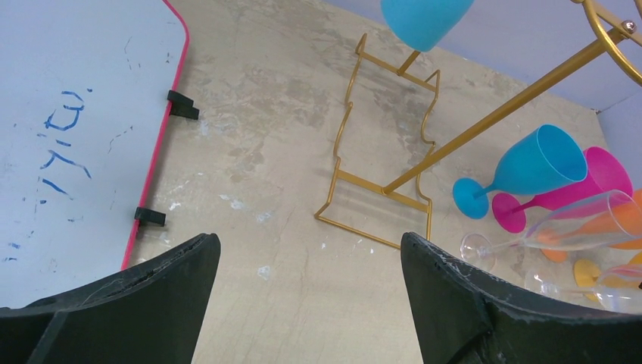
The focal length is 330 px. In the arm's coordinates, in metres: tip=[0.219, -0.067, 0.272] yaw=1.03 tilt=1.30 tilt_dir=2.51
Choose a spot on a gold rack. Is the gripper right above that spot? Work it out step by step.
Gold rack: pixel (622, 30)
Spot straight below the gripper: (241, 301)
Gap right in the picture ≈ 0.176 m
Gap up in the picture ≈ 0.132 m
Picture right, in the arm's axes = (cos(yaw), sin(yaw)) = (cos(1.03), sin(1.03)) = (0.515, 0.857)
Picture up, in the arm's axes = (-sin(yaw), cos(yaw)) = (-0.857, 0.515)
Move = gap right × picture right + gap up × picture up = 0.176 × (0.515, 0.857) + 0.132 × (-0.857, 0.515) = (-0.022, 0.219) m
Target = tip + move = (0.219, -0.067) + (-0.022, 0.219) = (0.197, 0.152) m
Length of the move = √((-0.022)² + 0.219²) = 0.220 m
Lined up (within 0.02 m)? 0.220 ≥ 0.02, so no
